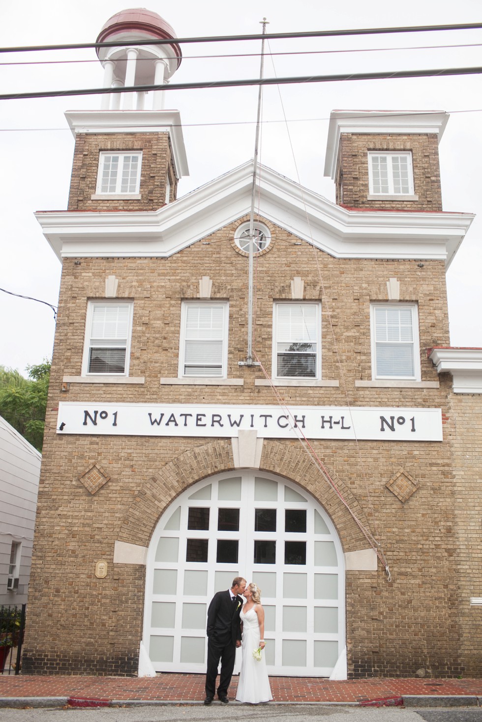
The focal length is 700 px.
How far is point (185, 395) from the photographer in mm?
13422

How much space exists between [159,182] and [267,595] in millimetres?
8907

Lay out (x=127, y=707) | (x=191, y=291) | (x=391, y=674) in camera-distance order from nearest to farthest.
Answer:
1. (x=127, y=707)
2. (x=391, y=674)
3. (x=191, y=291)

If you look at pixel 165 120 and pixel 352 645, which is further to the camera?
pixel 165 120

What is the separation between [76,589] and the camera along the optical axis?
41.2ft

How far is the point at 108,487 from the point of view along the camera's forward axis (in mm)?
13023

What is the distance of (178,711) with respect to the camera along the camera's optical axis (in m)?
9.65

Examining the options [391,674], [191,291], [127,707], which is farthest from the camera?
[191,291]

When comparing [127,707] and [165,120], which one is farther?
[165,120]

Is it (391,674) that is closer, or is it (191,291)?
(391,674)

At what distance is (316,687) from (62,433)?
644 centimetres

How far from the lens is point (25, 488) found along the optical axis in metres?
20.3

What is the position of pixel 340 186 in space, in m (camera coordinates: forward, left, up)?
(16.39, -2.34, 4.10)

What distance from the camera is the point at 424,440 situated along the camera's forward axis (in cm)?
1299

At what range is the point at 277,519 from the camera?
42.9ft

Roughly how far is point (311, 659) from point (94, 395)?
629cm

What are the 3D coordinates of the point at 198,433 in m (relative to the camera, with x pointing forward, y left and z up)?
(13.19, 0.80, -1.38)

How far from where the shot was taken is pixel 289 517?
13109mm

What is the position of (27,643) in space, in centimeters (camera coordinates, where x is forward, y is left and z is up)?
(1231, 376, -500)

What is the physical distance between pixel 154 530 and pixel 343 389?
4431mm

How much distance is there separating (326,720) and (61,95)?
861 cm

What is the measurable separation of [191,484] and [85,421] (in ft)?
7.84

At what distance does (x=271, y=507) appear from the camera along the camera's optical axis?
1313 cm
